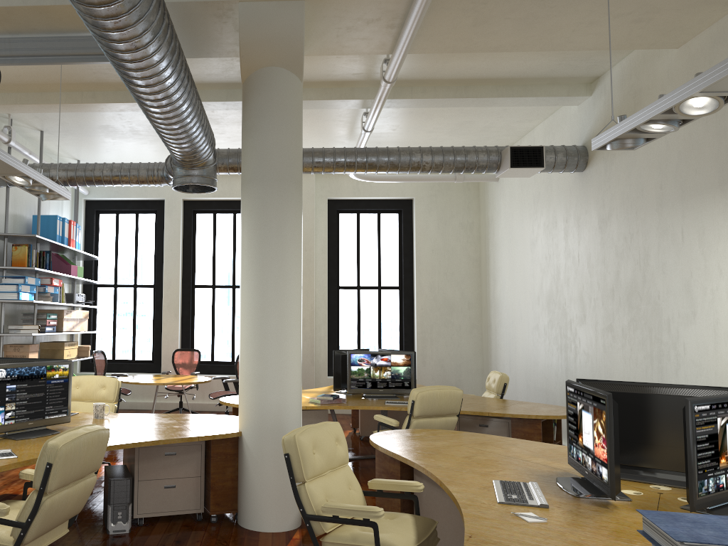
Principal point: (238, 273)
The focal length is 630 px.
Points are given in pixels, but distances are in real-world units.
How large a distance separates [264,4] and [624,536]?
13.8 feet

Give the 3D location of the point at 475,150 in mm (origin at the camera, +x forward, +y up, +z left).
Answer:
(7525, 1464, -2831)

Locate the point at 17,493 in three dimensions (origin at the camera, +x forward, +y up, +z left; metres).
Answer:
(5.91, -2.06, 2.07)

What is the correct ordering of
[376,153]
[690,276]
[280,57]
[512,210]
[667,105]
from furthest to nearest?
1. [512,210]
2. [376,153]
3. [690,276]
4. [280,57]
5. [667,105]

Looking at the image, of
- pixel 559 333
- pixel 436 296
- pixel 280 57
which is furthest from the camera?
pixel 436 296

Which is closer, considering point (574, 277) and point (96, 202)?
point (574, 277)

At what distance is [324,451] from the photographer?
11.9 ft

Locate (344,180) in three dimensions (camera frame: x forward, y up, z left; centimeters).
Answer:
(1173, 173, -198)

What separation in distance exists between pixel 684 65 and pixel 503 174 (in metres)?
2.15

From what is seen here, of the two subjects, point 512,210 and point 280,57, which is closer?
point 280,57

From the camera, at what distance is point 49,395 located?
498cm

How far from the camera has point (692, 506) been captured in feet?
9.32

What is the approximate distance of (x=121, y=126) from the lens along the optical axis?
9.17m

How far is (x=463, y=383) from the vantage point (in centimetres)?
1128

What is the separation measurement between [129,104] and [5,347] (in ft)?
12.3

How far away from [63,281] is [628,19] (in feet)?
28.7

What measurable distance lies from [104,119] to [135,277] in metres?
4.01

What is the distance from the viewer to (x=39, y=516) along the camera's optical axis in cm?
321

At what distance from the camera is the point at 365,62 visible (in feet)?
22.4

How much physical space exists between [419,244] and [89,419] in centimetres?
772

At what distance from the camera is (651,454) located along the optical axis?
360cm

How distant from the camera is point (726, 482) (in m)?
3.00

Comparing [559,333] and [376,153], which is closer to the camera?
[376,153]
